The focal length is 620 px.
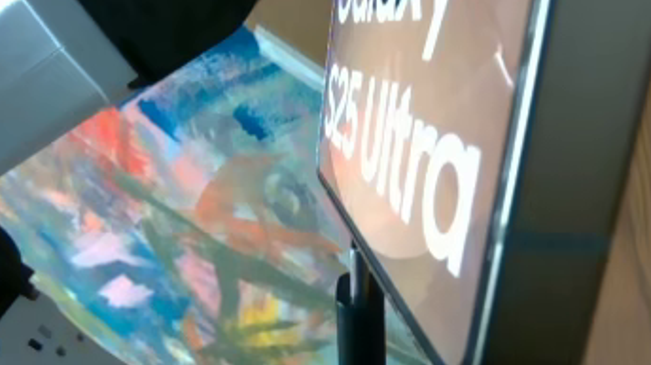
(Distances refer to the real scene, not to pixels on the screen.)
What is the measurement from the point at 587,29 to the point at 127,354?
166.1 cm

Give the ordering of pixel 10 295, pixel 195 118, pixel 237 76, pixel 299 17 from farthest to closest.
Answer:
1. pixel 195 118
2. pixel 237 76
3. pixel 299 17
4. pixel 10 295

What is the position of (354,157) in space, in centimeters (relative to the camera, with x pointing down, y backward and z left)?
(-0.3, -8.4, -0.4)

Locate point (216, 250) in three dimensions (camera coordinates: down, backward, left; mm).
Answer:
(131, -1179, 206)

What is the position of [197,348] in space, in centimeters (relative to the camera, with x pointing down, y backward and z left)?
(39.2, -144.1, 29.9)

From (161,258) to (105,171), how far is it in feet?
0.74

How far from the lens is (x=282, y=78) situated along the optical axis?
88.1 centimetres

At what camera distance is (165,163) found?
3.489ft

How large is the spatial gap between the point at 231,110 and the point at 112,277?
59.2cm

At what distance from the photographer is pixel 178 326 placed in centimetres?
140.1

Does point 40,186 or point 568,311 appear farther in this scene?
point 40,186

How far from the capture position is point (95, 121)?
3.442 ft

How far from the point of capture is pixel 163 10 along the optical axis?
0.749 feet

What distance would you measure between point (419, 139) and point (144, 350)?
5.196 ft

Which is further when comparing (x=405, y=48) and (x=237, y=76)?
(x=237, y=76)

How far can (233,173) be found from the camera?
1.03m

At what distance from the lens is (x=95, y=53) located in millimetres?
233

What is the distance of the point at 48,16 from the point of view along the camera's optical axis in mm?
228

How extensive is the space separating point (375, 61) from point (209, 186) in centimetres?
101.5

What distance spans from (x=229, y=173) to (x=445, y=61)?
1.00 meters

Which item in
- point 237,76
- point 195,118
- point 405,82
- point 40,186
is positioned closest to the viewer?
point 405,82

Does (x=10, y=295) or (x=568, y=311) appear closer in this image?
(x=568, y=311)

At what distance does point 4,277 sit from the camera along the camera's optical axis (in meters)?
0.35
